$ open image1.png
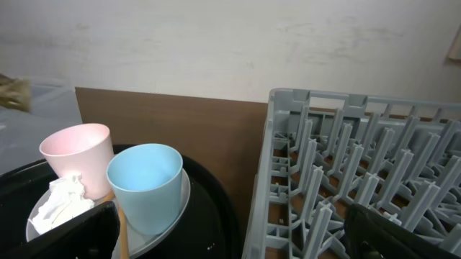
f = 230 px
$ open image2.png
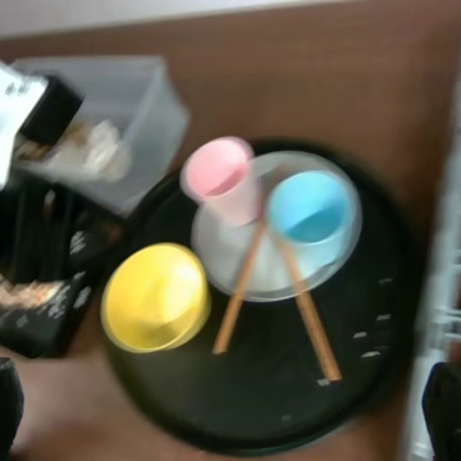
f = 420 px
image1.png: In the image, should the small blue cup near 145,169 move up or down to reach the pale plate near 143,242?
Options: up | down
down
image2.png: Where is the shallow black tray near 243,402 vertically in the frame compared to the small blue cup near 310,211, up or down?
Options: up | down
down
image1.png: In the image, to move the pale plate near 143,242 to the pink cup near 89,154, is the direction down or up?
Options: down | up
up
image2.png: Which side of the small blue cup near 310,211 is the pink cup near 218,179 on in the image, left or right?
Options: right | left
left
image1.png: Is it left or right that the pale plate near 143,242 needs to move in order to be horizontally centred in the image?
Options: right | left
right
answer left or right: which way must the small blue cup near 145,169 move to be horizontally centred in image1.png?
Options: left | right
right
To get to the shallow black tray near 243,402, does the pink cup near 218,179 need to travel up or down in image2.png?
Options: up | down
down
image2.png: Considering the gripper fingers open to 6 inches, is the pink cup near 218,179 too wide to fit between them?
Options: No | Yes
No
